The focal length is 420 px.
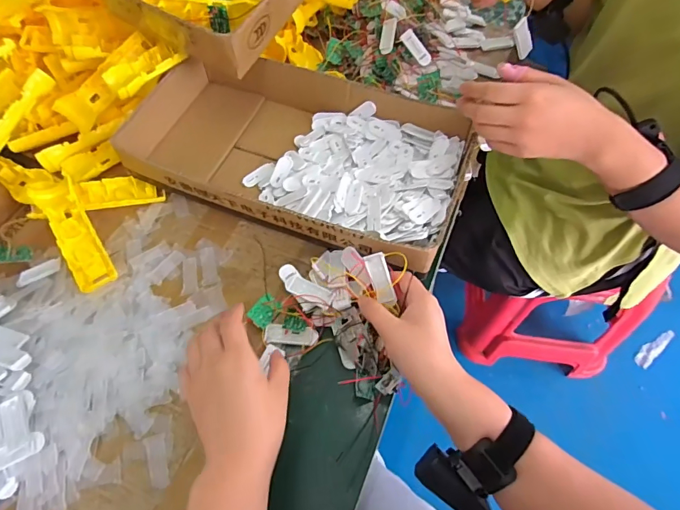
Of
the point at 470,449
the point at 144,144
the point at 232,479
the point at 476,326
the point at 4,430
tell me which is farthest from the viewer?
the point at 476,326

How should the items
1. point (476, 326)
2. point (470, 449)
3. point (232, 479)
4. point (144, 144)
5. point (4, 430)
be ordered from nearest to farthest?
1. point (232, 479)
2. point (470, 449)
3. point (4, 430)
4. point (144, 144)
5. point (476, 326)

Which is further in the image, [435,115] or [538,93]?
[435,115]

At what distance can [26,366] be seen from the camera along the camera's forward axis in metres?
0.430

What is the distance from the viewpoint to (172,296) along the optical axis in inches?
19.50

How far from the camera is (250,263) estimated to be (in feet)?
1.686

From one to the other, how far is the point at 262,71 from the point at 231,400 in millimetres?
472

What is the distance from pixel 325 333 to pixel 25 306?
1.143 feet

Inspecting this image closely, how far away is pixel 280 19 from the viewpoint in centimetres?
53.9

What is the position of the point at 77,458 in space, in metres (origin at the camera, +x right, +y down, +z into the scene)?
(-0.252, 0.195, 0.402)

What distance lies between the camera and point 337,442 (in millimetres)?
418

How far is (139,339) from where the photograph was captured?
1.480 ft

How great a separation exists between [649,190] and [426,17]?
0.476 m

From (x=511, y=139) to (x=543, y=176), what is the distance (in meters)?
0.334

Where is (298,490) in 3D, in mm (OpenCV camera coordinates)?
(-40, 226, 402)

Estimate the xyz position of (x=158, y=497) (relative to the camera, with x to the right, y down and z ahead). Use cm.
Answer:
(-17.3, 23.1, 39.9)

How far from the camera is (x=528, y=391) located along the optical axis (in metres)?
1.121

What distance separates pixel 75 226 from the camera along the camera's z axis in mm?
508

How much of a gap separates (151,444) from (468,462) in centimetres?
30.4

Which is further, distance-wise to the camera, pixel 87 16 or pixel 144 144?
pixel 87 16

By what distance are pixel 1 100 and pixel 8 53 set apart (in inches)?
3.19

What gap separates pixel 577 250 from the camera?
67.0 centimetres

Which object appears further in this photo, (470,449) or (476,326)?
(476,326)
